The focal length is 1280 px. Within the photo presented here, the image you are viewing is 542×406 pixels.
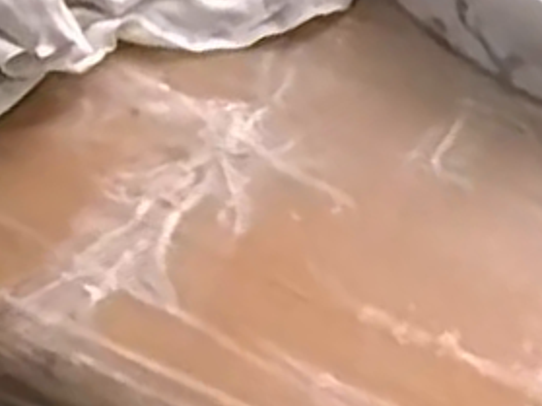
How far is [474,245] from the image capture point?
14.48 inches

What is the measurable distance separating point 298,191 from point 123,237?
53 millimetres

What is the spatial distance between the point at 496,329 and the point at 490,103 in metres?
0.076

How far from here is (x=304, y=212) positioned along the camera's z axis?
1.230 feet

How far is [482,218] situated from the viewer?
1.221 ft

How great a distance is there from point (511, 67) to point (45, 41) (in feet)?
0.464

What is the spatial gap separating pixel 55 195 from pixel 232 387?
8.2cm

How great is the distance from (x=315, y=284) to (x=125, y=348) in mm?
56

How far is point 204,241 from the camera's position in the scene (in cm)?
37.1

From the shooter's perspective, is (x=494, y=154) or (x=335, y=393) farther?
(x=494, y=154)

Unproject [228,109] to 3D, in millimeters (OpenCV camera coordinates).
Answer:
(-13, -29, 395)

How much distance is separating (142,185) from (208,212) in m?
0.022

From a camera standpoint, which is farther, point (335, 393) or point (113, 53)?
point (113, 53)

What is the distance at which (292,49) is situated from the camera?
0.406 m

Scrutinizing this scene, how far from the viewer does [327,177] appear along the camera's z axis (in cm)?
38.1

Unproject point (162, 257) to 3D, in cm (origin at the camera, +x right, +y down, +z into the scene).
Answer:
(-3.1, 1.6, 37.0)

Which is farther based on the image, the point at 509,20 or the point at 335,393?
the point at 509,20

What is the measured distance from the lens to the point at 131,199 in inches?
14.95

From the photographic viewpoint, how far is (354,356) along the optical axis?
13.75 inches

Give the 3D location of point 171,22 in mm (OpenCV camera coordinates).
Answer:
(-32, -58, 411)

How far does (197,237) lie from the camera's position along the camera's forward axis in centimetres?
37.2
